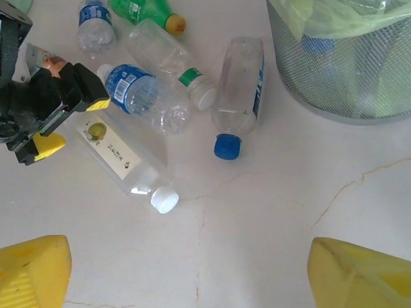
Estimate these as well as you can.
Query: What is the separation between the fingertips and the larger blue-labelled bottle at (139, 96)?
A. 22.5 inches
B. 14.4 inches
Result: B.
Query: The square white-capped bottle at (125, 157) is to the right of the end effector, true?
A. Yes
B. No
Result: B.
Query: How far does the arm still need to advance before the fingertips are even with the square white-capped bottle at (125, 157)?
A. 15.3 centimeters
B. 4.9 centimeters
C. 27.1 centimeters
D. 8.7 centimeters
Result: C.
